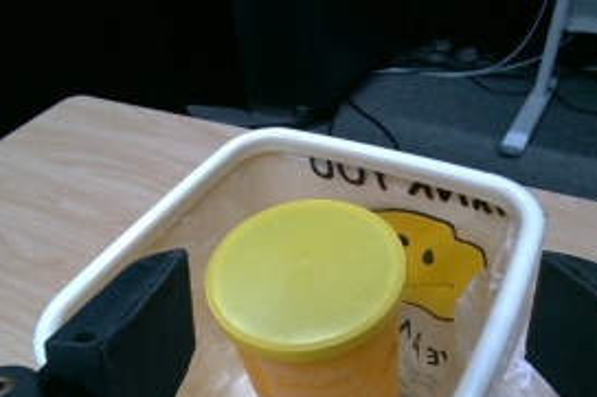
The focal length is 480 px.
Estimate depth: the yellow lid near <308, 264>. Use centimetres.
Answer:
16.8 cm.
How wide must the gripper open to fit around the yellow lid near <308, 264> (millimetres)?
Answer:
68 mm.
